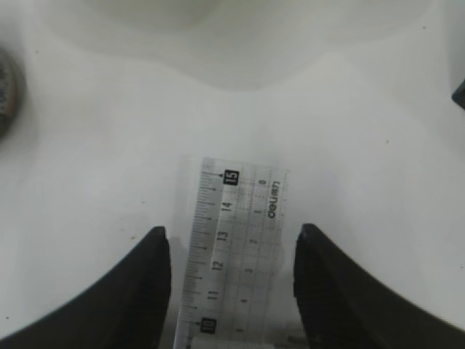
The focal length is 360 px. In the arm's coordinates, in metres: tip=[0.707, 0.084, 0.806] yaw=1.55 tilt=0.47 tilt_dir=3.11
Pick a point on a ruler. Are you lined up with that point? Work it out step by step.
Ruler: pixel (236, 248)
Going straight down, the gripper lands at: (230, 231)
Error right in the image ≈ 0.003 m
Error up in the image ≈ -0.006 m
Image right, in the arm's axes = (cos(yaw), sin(yaw)) = (cos(1.55), sin(1.55)) = (0.021, 1.000)
Image up, in the arm's axes = (-sin(yaw), cos(yaw)) = (-1.000, 0.021)
Move = error right × image right + error up × image up = 0.003 × (0.021, 1.000) + (-0.006) × (-1.000, 0.021) = (0.006, 0.003) m
Goal = tip + move = (0.707, 0.084) + (0.006, 0.003) = (0.713, 0.087) m
Distance to move = √(0.006² + 0.003²) = 0.007 m
Lined up (within 0.02 m)? 0.007 < 0.02, so yes
